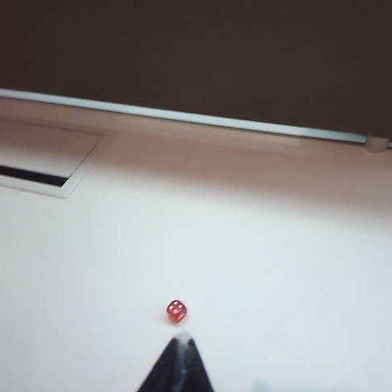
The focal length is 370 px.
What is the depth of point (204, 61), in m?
0.393
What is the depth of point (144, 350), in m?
0.280
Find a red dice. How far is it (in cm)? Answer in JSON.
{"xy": [177, 310], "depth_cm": 28.9}
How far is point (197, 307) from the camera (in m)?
0.301
